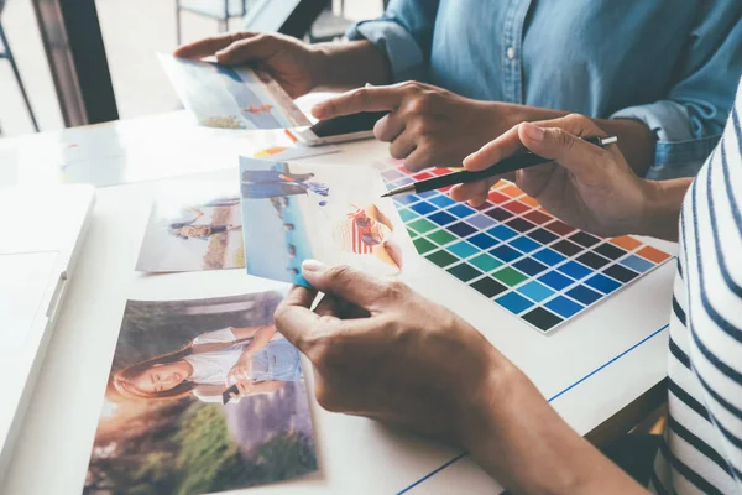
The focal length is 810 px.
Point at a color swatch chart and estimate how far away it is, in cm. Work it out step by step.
Location: (517, 250)
Opposite edges: (376, 166), (623, 285)
Span in the image = √((623 - 376)² + (285 - 166)²) = 274 px
Actual span ≈ 22.0 cm
Depth = focal length × actual span / span in the image = 810 × 22.0 / 274 = 65.0 cm
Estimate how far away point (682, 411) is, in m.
0.520
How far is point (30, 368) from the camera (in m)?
0.519
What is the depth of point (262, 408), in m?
0.513
